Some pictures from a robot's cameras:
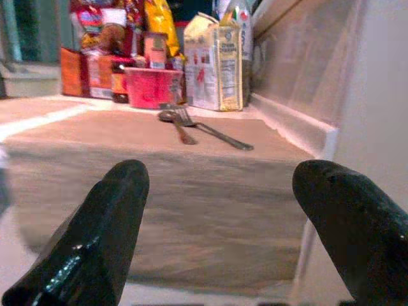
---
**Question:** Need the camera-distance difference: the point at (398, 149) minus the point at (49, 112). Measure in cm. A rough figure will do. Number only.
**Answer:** -18

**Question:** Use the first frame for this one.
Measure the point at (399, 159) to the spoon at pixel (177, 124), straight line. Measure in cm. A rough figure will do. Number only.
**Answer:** 27

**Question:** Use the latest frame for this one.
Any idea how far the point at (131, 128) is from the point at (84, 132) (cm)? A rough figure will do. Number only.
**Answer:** 6

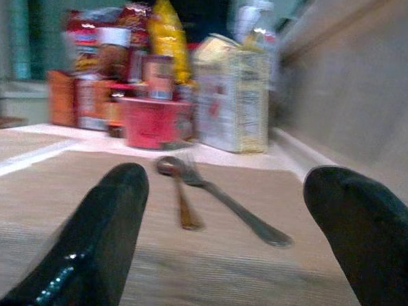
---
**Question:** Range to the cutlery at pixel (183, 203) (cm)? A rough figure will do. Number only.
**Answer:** 25

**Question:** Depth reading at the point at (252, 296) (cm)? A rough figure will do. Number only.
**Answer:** 18

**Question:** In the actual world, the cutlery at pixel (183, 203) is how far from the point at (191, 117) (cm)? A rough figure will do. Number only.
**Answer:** 37

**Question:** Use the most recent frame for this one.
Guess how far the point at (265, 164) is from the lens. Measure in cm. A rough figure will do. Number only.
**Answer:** 43

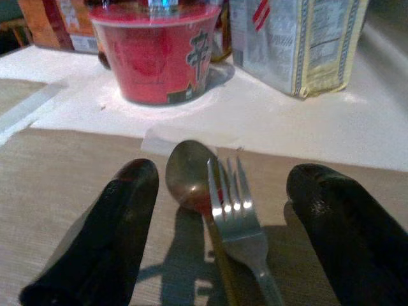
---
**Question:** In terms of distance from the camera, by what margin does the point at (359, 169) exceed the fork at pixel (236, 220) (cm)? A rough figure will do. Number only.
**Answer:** 4

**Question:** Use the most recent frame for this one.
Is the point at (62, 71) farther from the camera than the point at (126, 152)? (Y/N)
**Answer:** Y

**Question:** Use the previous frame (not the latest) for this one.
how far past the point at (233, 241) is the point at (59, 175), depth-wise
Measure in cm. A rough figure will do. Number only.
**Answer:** 10

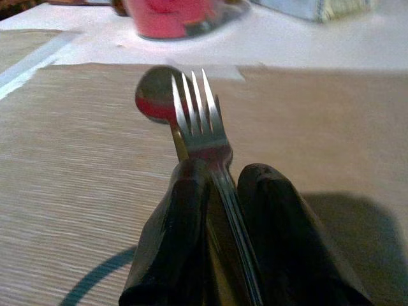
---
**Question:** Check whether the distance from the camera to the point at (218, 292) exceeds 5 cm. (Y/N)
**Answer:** Y

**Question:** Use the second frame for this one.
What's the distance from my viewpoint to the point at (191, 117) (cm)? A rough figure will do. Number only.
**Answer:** 60

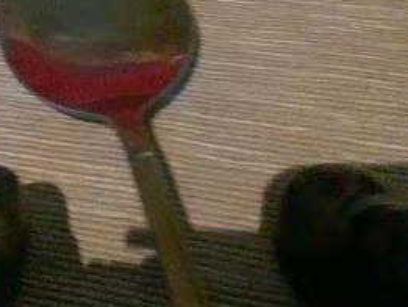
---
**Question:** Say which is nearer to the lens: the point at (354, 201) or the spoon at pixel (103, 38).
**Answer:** point at (354, 201)

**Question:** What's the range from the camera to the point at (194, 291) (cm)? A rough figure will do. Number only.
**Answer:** 10

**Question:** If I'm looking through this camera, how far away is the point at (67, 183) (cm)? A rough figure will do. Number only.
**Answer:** 11

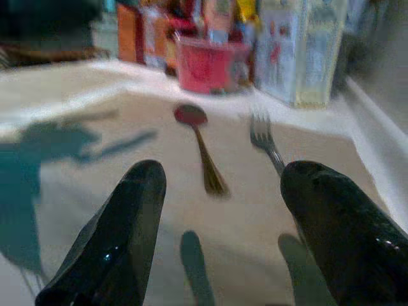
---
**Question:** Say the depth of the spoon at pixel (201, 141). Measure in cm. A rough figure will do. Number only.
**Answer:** 26

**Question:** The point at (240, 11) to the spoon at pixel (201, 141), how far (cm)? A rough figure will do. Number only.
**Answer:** 35

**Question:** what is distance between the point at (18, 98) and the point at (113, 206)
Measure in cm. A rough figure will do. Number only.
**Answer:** 33

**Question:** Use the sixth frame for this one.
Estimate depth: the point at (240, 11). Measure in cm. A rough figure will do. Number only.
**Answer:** 49

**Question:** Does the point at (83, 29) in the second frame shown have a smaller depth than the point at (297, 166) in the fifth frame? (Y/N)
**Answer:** N

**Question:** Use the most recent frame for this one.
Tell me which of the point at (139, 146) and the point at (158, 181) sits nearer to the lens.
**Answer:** point at (158, 181)

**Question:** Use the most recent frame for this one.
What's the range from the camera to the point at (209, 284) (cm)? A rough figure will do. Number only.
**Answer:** 16

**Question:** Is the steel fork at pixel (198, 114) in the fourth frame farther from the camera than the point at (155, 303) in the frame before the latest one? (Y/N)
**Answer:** Y

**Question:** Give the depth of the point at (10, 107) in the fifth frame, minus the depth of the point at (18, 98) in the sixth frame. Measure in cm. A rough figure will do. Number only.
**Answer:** -19

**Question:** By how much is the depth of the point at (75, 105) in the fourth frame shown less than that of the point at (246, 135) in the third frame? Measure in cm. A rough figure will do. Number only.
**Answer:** 4

